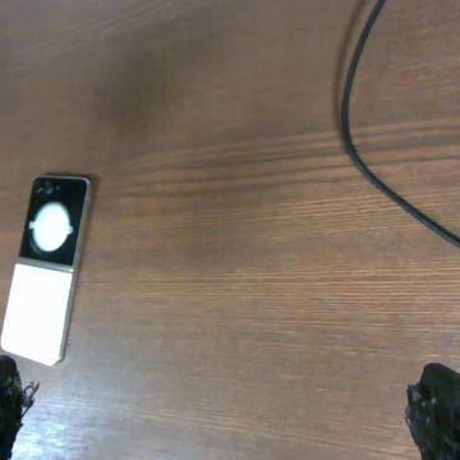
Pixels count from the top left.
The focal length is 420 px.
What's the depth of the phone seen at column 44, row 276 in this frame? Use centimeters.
About 37.9 cm.
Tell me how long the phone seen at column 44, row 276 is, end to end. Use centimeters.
About 16.9 cm.
